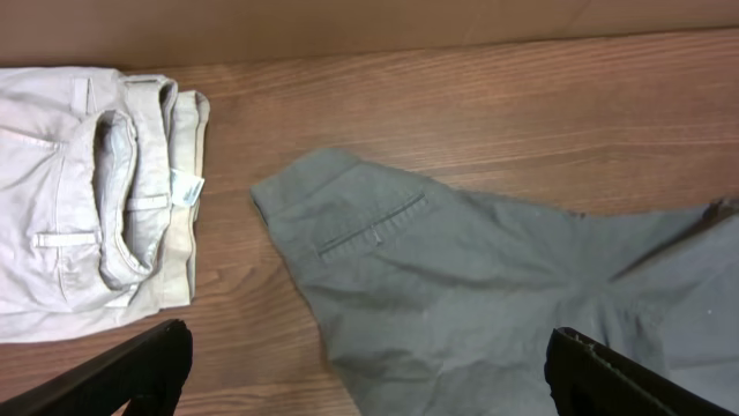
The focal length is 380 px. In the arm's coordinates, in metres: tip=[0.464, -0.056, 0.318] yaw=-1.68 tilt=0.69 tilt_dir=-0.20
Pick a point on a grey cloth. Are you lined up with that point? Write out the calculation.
Grey cloth: at (442, 272)
Going straight down, the gripper lands at: (346, 308)
Offset right in the image ≈ 0.108 m
Offset up in the image ≈ 0.040 m
Image right, in the arm's axes = (cos(yaw), sin(yaw)) = (cos(-1.68), sin(-1.68)) = (-0.109, -0.994)
Image up, in the arm's axes = (-sin(yaw), cos(yaw)) = (0.994, -0.109)
Move = offset right * image right + offset up * image up = 0.108 * (-0.109, -0.994) + 0.040 * (0.994, -0.109) = (0.028, -0.112) m
Goal = tip + move = (0.464, -0.056) + (0.028, -0.112) = (0.492, -0.168) m
Length of the move = sqrt(0.028^2 + (-0.112)^2) = 0.115 m
Lined up (within 0.02 m)? 0.115 >= 0.02, so no
